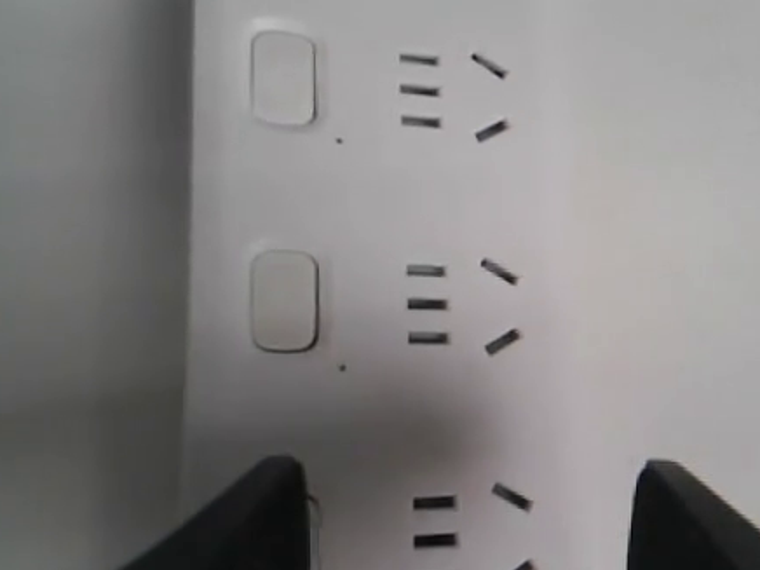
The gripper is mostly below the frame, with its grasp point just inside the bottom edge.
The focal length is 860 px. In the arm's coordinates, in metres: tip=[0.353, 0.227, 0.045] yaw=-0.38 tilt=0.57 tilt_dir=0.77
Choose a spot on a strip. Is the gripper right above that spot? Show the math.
Strip: pixel (525, 569)
Spot straight below the gripper: (420, 543)
Error right in the image: about 0.020 m
Error up in the image: about -0.005 m
Image right, in the arm's axes = (cos(yaw), sin(yaw)) = (cos(-0.38), sin(-0.38)) = (0.929, -0.371)
Image up, in the arm's axes = (-sin(yaw), cos(yaw)) = (0.371, 0.929)
Move = error right * image right + error up * image up = 0.020 * (0.929, -0.371) + (-0.005) * (0.371, 0.929) = (0.017, -0.012) m
Goal = tip + move = (0.353, 0.227) + (0.017, -0.012) = (0.370, 0.215) m
Distance to move = sqrt(0.017^2 + (-0.012)^2) = 0.021 m
Lined up (within 0.02 m)? 0.021 >= 0.02, so no
